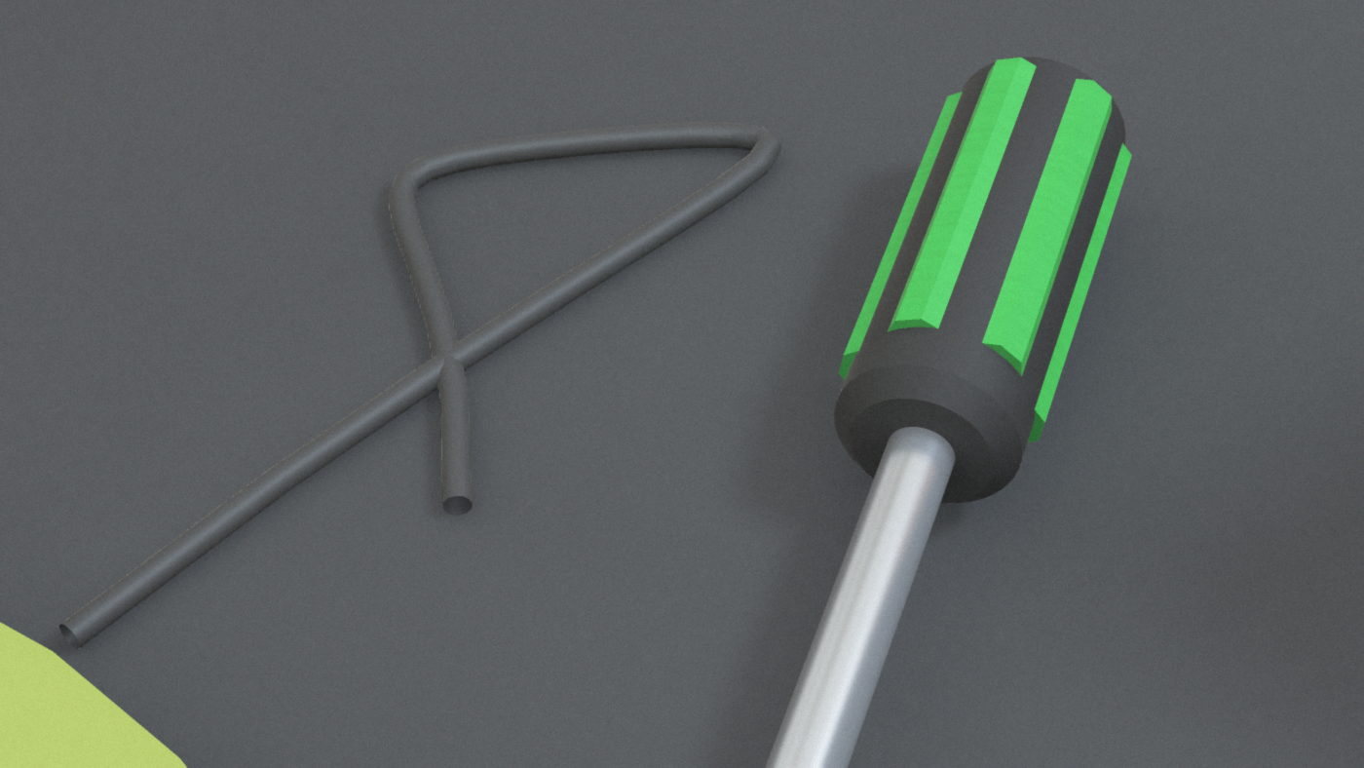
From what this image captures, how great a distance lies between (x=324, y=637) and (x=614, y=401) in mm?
54

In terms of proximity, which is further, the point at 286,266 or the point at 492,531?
the point at 286,266

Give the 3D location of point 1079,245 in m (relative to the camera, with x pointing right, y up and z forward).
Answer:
(0.053, 0.019, 0.372)

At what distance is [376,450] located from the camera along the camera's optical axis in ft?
1.21

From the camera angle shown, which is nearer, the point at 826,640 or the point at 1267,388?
the point at 826,640

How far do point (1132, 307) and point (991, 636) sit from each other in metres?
0.06

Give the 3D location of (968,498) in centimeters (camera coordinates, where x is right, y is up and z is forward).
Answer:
(3.7, -1.5, 35.6)

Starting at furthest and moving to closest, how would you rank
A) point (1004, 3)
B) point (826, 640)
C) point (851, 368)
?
point (1004, 3) > point (851, 368) > point (826, 640)

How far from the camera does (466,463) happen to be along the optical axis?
1.194 feet

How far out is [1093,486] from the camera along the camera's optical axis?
1.201ft

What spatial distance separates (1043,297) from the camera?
1.175 ft

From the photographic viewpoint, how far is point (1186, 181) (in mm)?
408

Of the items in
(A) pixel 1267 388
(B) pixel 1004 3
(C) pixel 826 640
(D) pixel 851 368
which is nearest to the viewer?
(C) pixel 826 640

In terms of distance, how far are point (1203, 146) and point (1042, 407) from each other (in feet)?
0.25

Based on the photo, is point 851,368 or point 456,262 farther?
point 456,262

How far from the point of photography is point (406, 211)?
0.40m

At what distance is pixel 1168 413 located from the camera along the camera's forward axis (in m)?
0.38

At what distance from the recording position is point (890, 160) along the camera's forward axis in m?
0.41

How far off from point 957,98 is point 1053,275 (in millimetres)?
41

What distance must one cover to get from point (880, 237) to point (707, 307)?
0.095 ft

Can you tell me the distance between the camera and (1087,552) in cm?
35.8

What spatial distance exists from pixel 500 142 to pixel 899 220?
0.214 feet

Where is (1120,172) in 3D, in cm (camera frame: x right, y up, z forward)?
(6.1, 3.0, 38.8)
